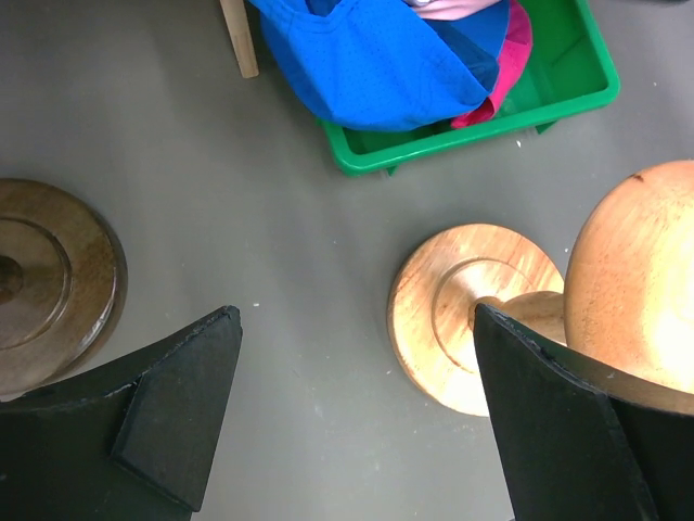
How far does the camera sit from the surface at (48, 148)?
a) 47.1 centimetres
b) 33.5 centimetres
b
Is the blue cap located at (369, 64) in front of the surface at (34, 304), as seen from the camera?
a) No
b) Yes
b
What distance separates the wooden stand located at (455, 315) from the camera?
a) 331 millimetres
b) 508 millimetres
a
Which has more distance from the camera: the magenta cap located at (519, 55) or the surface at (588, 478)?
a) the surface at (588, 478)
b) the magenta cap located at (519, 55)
b
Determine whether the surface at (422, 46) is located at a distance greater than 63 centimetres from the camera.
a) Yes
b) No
b
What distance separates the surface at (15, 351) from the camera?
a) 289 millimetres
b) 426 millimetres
a
